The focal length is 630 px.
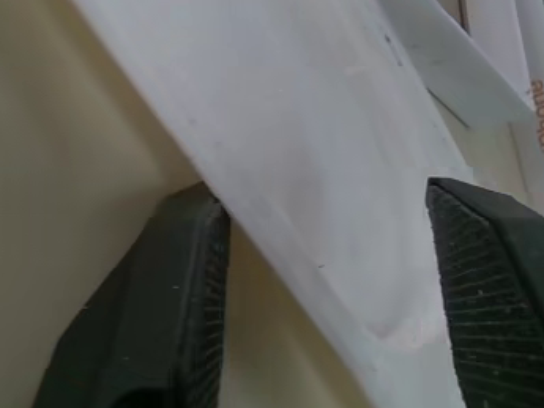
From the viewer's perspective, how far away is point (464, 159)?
0.216 m

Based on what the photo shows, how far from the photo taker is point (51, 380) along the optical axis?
0.228 feet

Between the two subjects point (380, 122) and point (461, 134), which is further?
point (461, 134)

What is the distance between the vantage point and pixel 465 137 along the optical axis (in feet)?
0.747

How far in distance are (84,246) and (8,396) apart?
0.81 inches

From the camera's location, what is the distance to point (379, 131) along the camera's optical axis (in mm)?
162

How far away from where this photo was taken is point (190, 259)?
8.1cm

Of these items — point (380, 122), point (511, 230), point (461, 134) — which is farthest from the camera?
point (461, 134)

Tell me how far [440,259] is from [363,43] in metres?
0.082

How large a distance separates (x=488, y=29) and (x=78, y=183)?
0.183 m

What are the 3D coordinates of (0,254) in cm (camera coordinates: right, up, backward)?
(-3.4, -0.6, -7.8)

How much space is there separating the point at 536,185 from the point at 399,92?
113 mm

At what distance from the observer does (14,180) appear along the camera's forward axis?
8.1 centimetres

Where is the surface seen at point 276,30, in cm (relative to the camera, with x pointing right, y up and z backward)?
(0.1, 3.9, -13.7)

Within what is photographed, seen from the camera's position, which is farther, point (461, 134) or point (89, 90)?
point (461, 134)

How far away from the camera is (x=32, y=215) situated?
8.1 centimetres

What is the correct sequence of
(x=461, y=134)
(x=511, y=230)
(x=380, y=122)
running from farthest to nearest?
(x=461, y=134), (x=380, y=122), (x=511, y=230)

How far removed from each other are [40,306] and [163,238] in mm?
18

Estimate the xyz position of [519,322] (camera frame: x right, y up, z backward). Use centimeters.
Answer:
(2.7, -1.3, -6.9)

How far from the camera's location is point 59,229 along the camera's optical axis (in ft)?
0.275

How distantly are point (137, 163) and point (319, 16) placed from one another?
7.6 cm

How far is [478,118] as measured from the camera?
0.740ft
